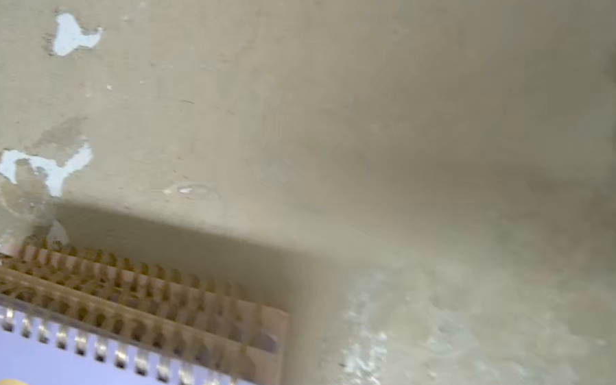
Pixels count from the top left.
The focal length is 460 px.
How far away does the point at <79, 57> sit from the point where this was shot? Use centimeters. 22
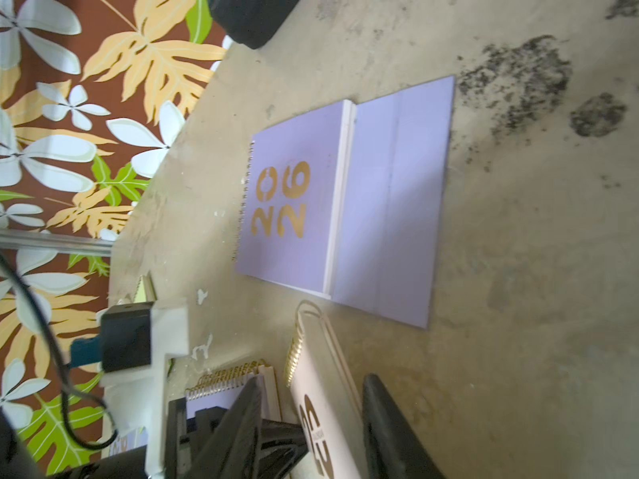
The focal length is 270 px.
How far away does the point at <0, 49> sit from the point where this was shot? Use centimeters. 37
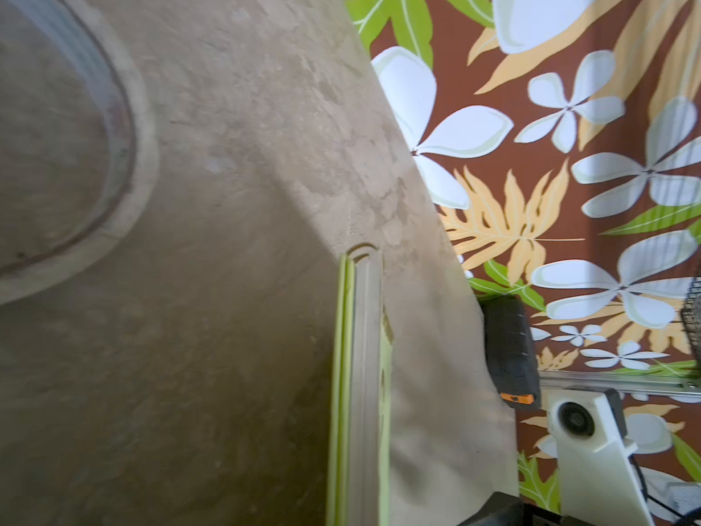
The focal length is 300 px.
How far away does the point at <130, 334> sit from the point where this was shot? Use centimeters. 9
